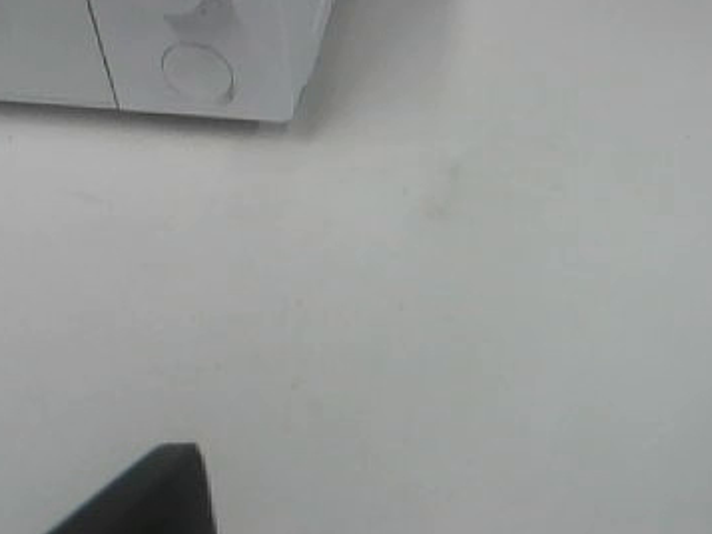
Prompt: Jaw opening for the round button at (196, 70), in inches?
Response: 1.4 in.

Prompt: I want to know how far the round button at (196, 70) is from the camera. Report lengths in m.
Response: 0.498 m.

